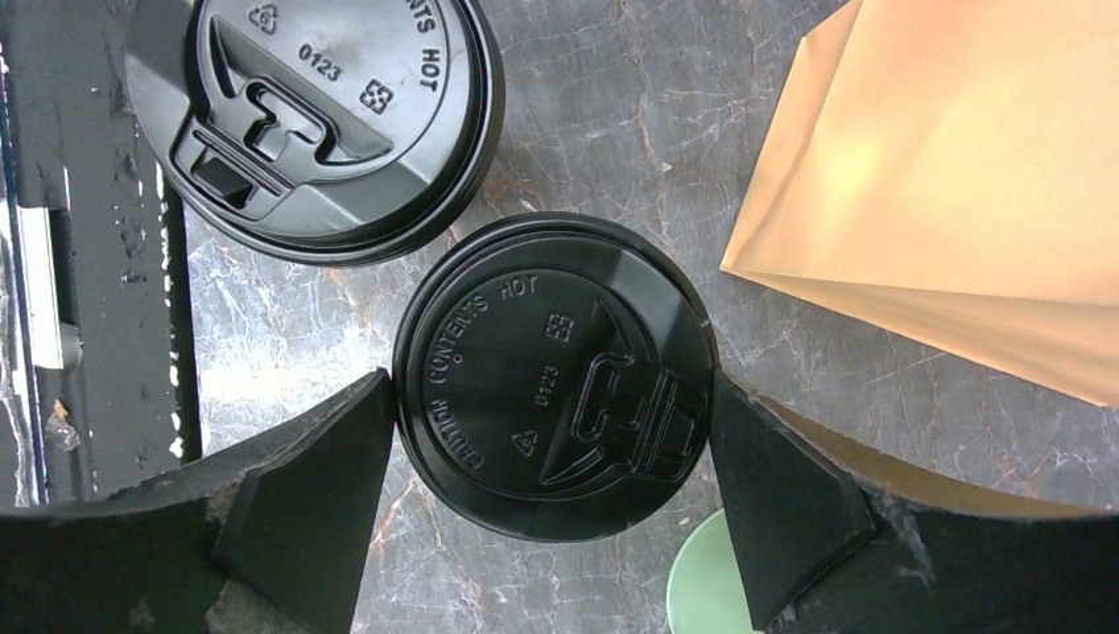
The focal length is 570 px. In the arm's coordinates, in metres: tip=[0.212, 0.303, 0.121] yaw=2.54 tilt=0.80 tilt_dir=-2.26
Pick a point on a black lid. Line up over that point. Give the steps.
Black lid: at (553, 363)
Where the gripper would land: (550, 383)
Gap right in the image ≈ 0.000 m
Gap up in the image ≈ 0.006 m
Image right, in the arm's axes = (cos(yaw), sin(yaw)) = (cos(2.54), sin(2.54)) = (-0.824, 0.566)
Image up, in the arm's axes = (-sin(yaw), cos(yaw)) = (-0.566, -0.824)
Move = gap right · image right + gap up · image up = 0.000 · (-0.824, 0.566) + 0.006 · (-0.566, -0.824) = (-0.003, -0.005) m
New position = tip + move = (0.212, 0.303) + (-0.003, -0.005) = (0.209, 0.298) m
Distance to move = √((-0.003)² + (-0.005)²) = 0.006 m
Lined up before moving (within 0.02 m)? 0.006 < 0.02, so yes
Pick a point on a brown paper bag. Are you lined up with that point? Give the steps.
Brown paper bag: at (930, 214)
Where the gripper would land: (550, 383)
Gap right in the image ≈ 0.090 m
Gap up in the image ≈ 0.042 m
Image right, in the arm's axes = (cos(yaw), sin(yaw)) = (cos(2.54), sin(2.54)) = (-0.824, 0.566)
Image up, in the arm's axes = (-sin(yaw), cos(yaw)) = (-0.566, -0.824)
Move = gap right · image right + gap up · image up = 0.090 · (-0.824, 0.566) + 0.042 · (-0.566, -0.824) = (-0.098, 0.016) m
New position = tip + move = (0.212, 0.303) + (-0.098, 0.016) = (0.114, 0.319) m
Distance to move = √((-0.098)² + 0.016²) = 0.099 m
Lined up (within 0.02 m)? 0.099 ≥ 0.02, so no
